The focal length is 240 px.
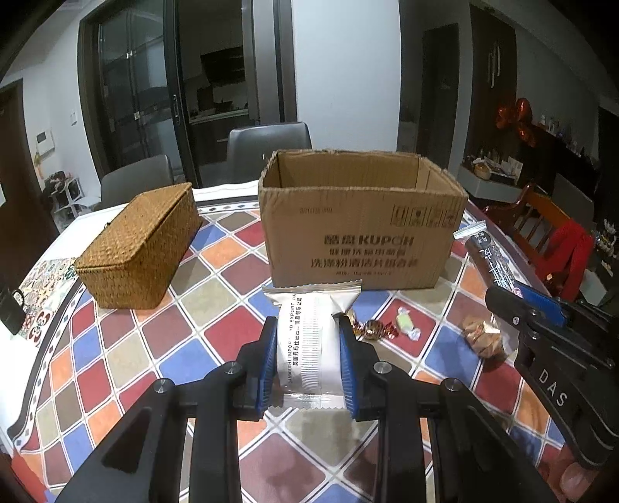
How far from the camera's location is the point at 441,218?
22.9 centimetres

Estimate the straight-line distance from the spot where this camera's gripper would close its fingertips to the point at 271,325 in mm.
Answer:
31

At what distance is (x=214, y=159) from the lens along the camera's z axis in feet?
10.057

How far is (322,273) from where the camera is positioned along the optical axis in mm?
295

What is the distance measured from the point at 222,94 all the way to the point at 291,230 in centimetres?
371.4

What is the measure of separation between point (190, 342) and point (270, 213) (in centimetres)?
18.7

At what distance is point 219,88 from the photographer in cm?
266.7

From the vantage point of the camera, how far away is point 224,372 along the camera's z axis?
0.237ft

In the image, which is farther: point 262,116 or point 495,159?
point 495,159

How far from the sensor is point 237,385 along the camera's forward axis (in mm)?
70

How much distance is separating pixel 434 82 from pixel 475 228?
11.223ft

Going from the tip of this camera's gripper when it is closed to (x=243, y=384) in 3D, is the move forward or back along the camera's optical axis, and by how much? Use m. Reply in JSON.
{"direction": "back", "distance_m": 0.059}

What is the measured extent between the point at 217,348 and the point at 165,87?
1.658m

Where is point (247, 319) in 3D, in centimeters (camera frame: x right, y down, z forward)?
(-7.6, 7.2, 29.1)

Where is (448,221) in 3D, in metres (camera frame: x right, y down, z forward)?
(0.159, -0.047, 0.232)

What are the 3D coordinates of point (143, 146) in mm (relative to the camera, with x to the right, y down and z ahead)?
(-1167, -838, 1251)

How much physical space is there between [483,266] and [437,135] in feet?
10.541

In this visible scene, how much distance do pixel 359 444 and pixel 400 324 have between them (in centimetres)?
14.7

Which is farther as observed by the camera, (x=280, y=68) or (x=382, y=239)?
(x=280, y=68)

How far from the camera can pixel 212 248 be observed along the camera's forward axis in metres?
0.408

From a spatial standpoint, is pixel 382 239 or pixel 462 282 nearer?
pixel 382 239

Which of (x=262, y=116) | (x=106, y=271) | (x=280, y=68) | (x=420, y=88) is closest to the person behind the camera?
(x=106, y=271)

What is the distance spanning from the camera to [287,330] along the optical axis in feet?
0.335

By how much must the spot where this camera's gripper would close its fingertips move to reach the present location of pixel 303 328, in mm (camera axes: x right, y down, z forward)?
(-1, -6, -28)

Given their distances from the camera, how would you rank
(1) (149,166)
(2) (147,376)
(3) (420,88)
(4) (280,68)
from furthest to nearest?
(3) (420,88), (4) (280,68), (1) (149,166), (2) (147,376)

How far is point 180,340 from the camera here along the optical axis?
0.265 m

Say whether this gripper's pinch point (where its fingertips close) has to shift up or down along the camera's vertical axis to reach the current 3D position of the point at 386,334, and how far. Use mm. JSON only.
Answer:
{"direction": "down", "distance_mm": 50}
